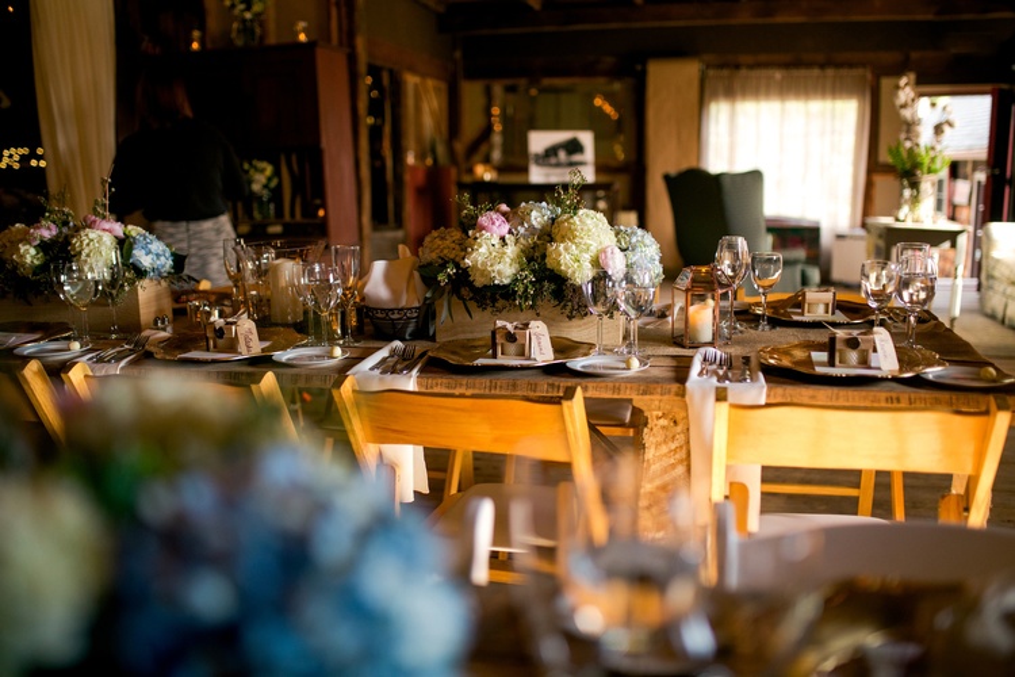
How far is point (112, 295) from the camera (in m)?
2.53
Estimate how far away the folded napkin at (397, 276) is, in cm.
253.1
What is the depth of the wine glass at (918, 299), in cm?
227.7
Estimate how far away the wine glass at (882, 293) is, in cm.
238.7
